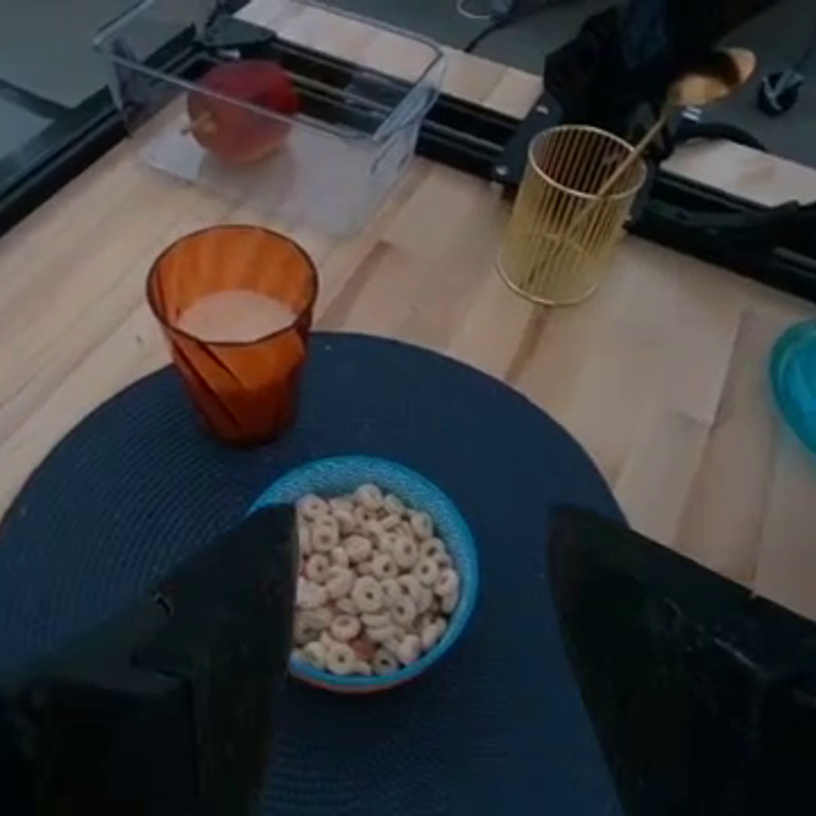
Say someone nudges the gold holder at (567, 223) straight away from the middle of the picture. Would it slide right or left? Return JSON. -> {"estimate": "right"}
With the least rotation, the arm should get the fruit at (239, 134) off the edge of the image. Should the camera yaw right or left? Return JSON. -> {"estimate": "right"}
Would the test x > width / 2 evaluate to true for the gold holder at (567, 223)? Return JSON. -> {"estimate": "yes"}
